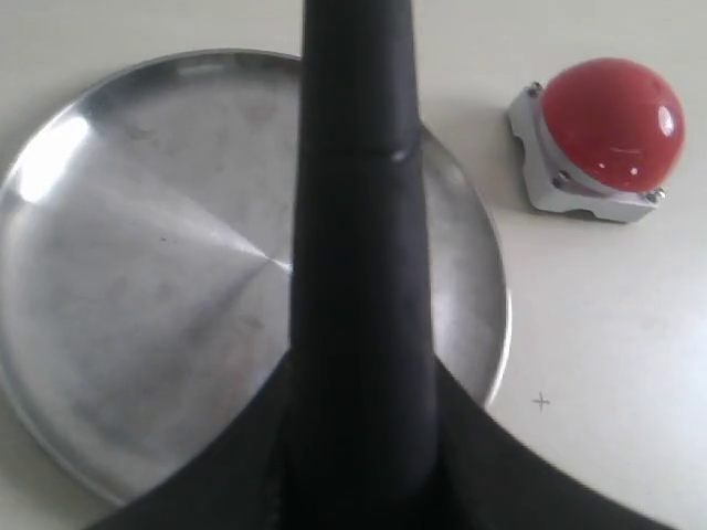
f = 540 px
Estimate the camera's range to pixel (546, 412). 293 millimetres
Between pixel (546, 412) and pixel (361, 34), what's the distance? 272 millimetres
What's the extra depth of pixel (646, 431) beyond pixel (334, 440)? 236 millimetres
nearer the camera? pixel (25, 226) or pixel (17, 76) Pixel (25, 226)
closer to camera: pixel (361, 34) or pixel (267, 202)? Pixel (361, 34)
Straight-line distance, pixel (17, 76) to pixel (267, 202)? 155 millimetres
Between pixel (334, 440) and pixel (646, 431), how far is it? 299 millimetres
